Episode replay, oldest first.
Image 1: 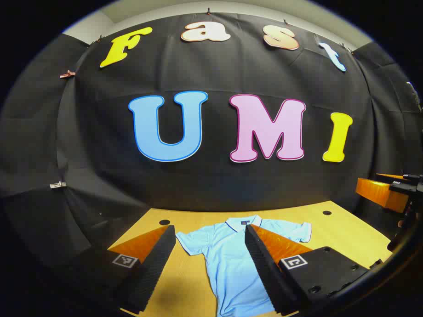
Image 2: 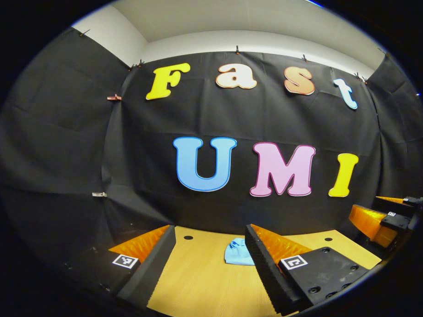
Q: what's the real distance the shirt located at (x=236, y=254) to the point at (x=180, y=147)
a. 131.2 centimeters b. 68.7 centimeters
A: b
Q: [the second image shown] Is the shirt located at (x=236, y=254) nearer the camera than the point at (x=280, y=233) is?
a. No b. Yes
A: b
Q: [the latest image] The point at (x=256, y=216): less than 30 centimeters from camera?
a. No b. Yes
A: a
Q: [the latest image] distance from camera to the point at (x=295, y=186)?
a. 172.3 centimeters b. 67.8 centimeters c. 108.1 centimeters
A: b
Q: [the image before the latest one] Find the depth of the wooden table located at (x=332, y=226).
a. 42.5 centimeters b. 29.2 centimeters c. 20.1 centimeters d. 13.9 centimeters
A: a
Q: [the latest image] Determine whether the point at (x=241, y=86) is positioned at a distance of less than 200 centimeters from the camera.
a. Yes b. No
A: a
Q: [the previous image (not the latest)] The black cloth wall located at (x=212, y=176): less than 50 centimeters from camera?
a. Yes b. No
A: b
